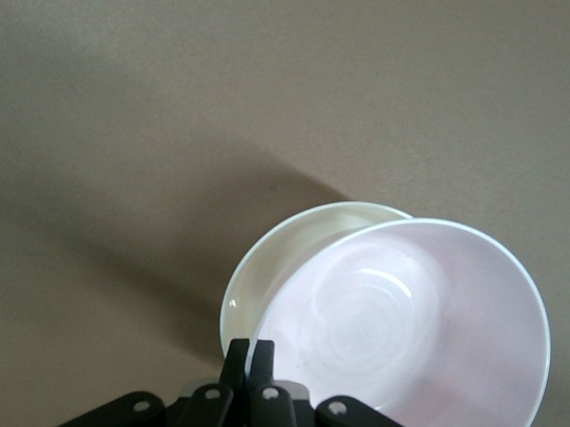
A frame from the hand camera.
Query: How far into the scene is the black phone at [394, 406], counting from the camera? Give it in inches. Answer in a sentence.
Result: I don't see the black phone anywhere in the frame.
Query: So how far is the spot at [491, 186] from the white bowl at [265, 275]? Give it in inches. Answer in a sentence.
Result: The distance from the spot at [491, 186] to the white bowl at [265, 275] is 5.4 in.
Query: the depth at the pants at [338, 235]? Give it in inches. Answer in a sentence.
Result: I can't find the pants in this picture.
